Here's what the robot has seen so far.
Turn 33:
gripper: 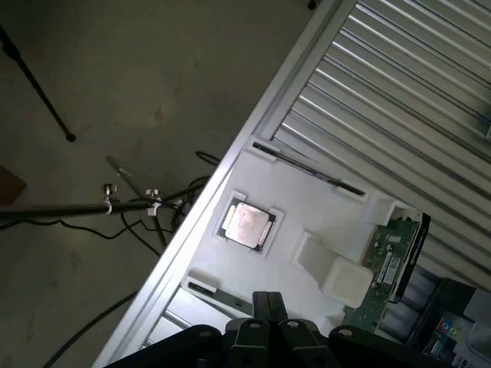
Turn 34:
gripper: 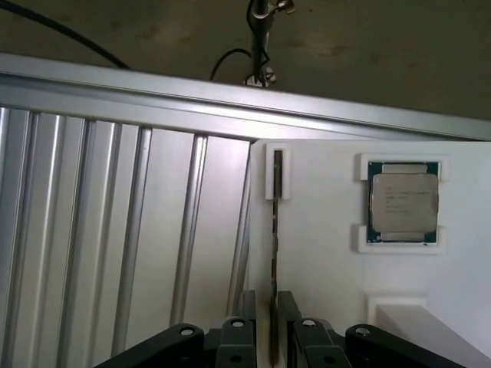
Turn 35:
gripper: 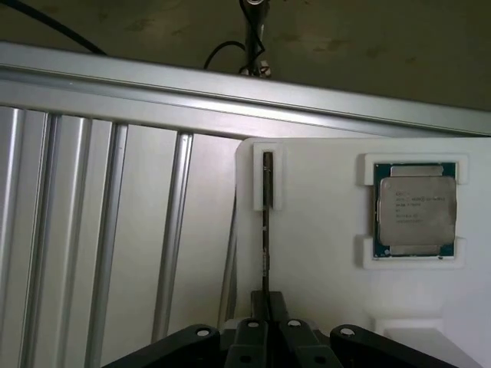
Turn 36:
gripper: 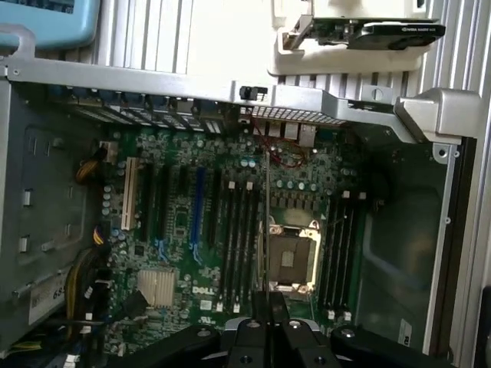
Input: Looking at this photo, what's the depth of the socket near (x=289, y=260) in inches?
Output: 14.8 inches
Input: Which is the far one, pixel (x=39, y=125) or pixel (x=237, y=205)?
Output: pixel (x=237, y=205)
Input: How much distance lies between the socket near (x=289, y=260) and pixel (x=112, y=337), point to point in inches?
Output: 9.5 inches
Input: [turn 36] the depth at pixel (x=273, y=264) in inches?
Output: 14.8 inches
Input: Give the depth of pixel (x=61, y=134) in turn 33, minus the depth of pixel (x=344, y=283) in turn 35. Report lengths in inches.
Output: 41.4 inches
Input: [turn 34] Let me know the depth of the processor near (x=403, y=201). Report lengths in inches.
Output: 7.5 inches
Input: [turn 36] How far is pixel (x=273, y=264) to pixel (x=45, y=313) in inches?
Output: 9.7 inches
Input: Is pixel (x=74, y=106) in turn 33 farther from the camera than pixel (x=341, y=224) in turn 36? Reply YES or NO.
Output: YES
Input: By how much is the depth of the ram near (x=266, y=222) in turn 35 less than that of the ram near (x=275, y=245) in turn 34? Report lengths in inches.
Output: 1.2 inches
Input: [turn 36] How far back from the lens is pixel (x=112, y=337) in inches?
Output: 14.7 inches
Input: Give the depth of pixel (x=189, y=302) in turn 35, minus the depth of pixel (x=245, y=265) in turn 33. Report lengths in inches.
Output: -6.2 inches
